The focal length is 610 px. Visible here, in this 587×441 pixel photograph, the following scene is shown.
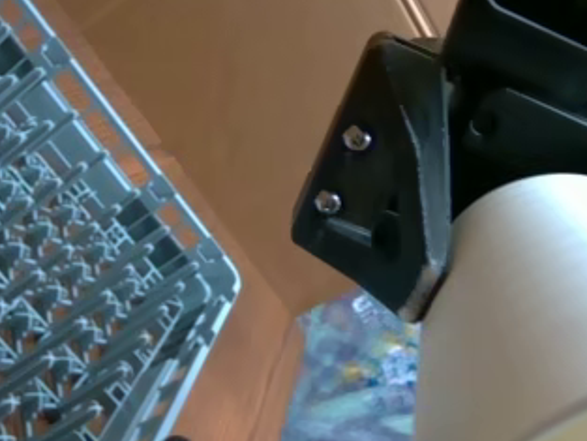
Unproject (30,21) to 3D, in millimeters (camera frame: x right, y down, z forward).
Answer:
(-287, -217, 686)

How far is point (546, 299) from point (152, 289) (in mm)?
686

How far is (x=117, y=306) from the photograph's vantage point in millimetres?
661

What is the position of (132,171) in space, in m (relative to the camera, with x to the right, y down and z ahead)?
(-0.191, -0.057, 0.735)

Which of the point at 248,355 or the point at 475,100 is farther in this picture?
the point at 248,355

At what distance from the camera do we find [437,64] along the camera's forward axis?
0.540ft

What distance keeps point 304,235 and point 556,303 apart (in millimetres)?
104

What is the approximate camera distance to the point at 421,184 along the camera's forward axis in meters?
0.134

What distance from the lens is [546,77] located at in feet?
0.605

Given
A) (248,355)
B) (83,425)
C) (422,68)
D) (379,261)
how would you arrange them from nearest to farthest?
(379,261) → (422,68) → (83,425) → (248,355)

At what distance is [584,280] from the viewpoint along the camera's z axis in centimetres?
8.0

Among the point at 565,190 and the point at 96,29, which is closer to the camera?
the point at 565,190

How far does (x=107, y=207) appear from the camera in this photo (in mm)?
744

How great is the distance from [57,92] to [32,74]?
31 mm

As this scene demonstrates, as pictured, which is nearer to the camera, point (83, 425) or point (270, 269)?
point (83, 425)

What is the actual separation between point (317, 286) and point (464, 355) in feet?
3.290

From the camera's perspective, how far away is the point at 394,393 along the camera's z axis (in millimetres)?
1001

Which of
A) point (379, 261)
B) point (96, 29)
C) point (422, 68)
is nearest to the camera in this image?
point (379, 261)

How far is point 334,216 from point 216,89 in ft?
2.753

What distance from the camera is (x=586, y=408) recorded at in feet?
0.194

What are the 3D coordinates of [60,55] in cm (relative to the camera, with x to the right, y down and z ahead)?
(-25.8, -18.3, 69.3)

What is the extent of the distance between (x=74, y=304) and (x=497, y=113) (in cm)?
52.4

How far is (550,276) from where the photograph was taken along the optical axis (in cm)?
8.6
